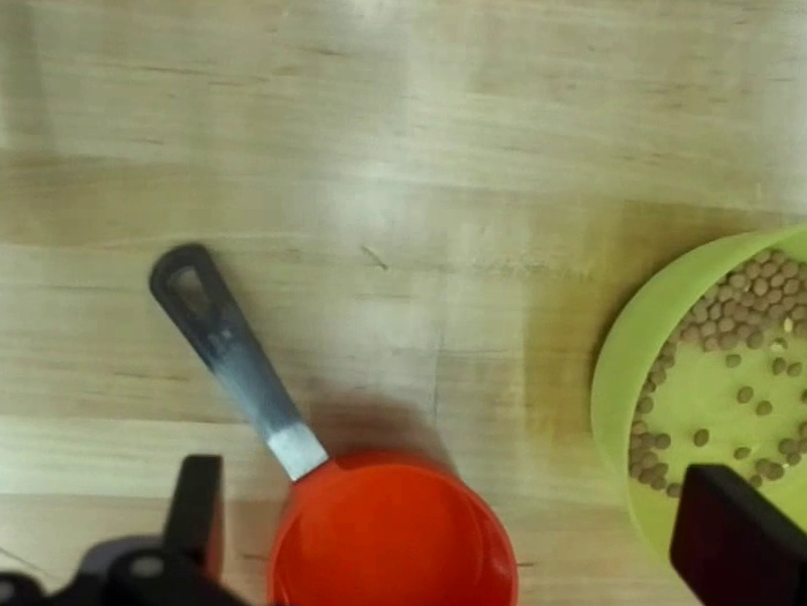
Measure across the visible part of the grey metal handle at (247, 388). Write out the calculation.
Physical span ≈ 7.7 cm
Edges: (168, 252), (300, 477)
Apparent span = sqrt((300 - 168)^2 + (477 - 252)^2) = 261 px
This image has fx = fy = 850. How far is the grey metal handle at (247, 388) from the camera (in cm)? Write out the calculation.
Depth = focal length * physical span / apparent span = 850 * 7.7 / 261 = 25.1 cm
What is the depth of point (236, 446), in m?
0.272
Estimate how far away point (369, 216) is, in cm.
25.5
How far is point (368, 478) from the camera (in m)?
0.268
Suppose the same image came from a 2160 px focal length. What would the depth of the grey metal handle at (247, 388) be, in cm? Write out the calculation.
Depth = focal length * physical span / apparent span = 2160 * 7.7 / 261 = 63.7 cm
